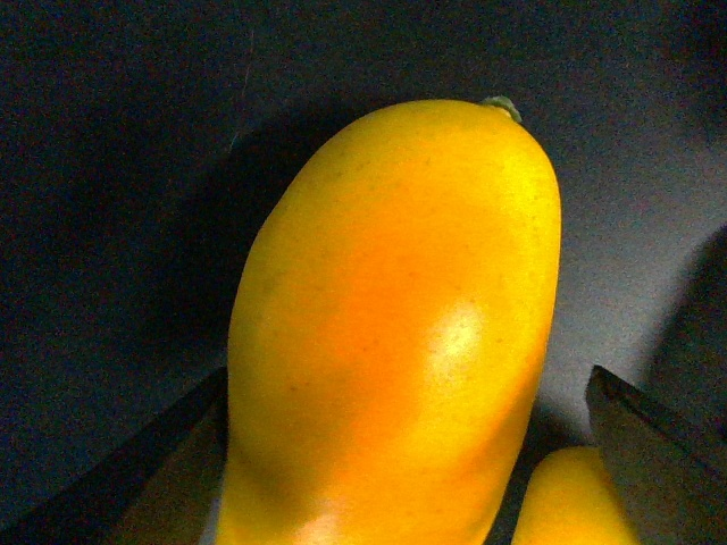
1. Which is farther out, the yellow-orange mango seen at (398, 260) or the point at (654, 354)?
the point at (654, 354)
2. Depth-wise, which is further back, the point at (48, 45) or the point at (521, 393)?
Looks like the point at (48, 45).
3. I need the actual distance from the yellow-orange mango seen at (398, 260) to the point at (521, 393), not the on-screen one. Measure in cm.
My estimate is 3.1 cm.
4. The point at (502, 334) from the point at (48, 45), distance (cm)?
13.1 cm or so.
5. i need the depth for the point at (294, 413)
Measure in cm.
It's roughly 6.9 cm from the lens.
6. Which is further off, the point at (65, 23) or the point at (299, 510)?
The point at (65, 23) is the more distant one.
